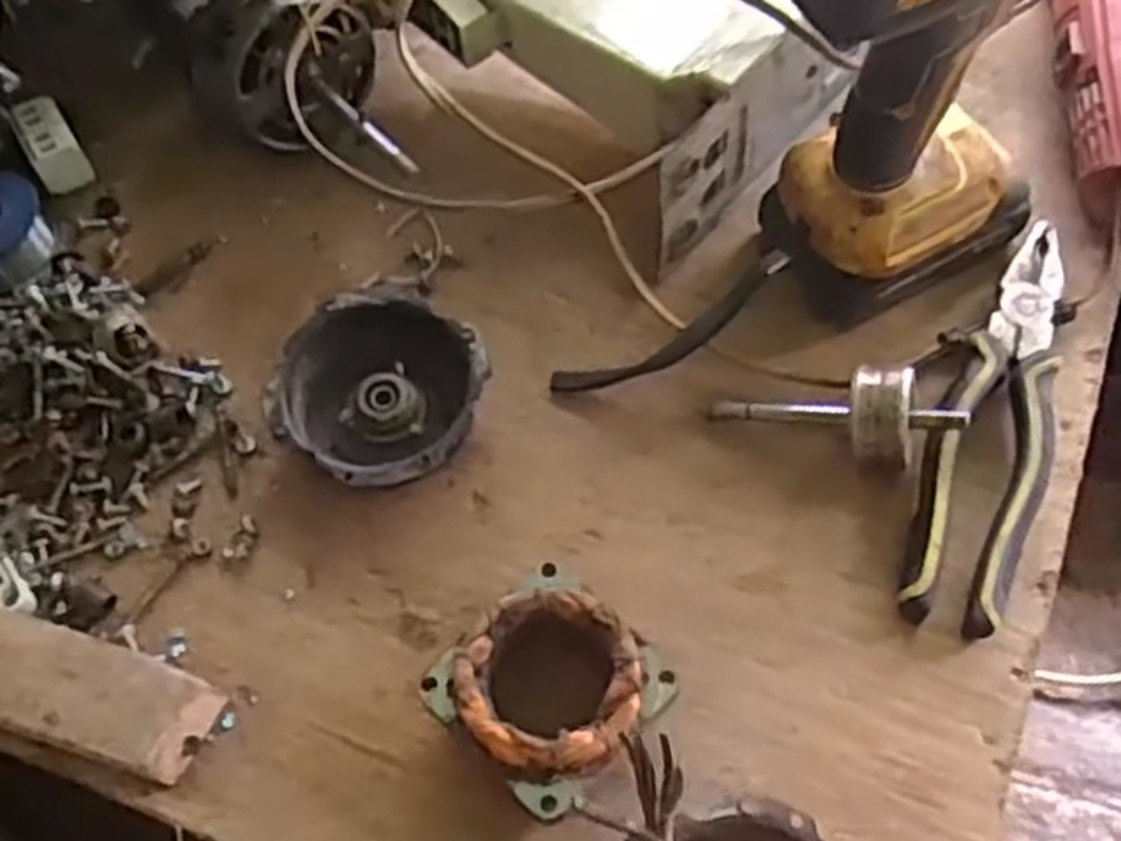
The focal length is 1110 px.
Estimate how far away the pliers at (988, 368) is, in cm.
47.6
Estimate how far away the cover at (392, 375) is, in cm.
49.2
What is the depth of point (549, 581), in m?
0.402
